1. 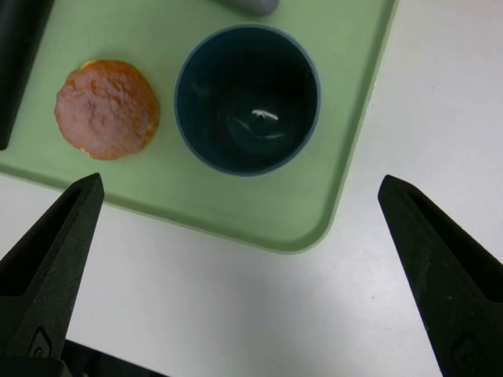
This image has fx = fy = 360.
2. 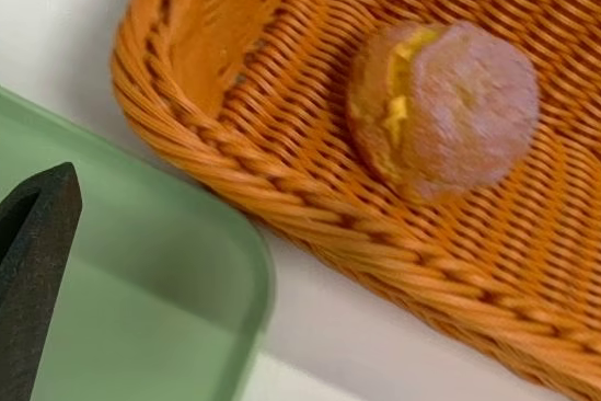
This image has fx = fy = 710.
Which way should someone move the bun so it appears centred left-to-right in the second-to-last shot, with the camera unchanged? right
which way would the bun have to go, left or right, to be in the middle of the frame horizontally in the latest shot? left
